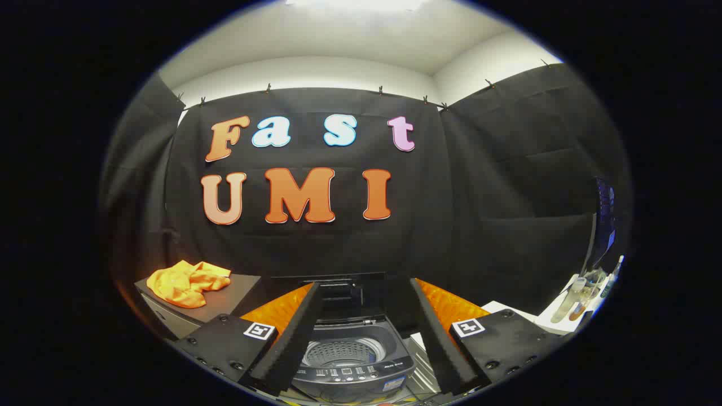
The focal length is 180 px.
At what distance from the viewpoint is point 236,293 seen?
1.186 feet

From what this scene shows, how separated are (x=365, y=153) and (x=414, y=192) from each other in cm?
40.0

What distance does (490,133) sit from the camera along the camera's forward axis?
86.9cm

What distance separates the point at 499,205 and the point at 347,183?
0.902 meters

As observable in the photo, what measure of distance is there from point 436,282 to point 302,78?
6.608 ft

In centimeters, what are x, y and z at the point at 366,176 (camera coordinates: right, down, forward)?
(0.1, -18.5, 101.1)

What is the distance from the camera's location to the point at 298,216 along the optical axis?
0.897 m

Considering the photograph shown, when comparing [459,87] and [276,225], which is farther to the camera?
[459,87]

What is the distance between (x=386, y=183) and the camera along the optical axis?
1.042 meters

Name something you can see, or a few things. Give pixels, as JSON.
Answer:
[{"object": "dark grey box", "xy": [225, 299]}, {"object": "small washing machine", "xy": [352, 366]}, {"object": "crumpled orange garment", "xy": [187, 282]}]

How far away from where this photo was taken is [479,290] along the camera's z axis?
34.74 inches

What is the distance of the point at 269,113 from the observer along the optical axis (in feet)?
2.900

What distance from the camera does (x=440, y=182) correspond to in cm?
114.4

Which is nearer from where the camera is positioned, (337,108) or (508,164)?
(508,164)

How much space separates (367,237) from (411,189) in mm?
423

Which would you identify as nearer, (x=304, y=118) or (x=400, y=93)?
(x=304, y=118)

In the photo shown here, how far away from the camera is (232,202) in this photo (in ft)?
2.628

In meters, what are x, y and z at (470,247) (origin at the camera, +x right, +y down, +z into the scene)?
(0.672, 0.310, 1.007)
